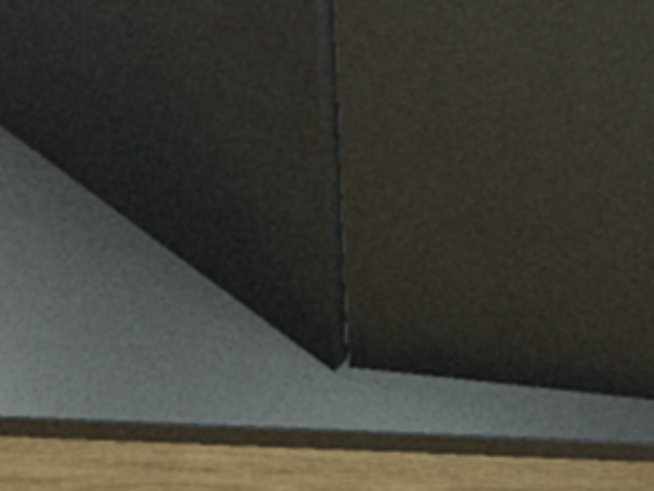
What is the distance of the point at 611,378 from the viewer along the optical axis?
112.0cm

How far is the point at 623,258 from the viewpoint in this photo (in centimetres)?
100.2

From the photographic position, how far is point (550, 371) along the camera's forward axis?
1.125 metres

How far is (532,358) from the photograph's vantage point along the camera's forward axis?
1113mm

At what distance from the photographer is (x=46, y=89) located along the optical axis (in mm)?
1179

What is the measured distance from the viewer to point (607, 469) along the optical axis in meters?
1.878

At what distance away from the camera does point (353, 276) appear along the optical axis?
3.489ft

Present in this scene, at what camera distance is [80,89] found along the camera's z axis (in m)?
1.137

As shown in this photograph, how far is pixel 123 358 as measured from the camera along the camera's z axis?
117.1 centimetres
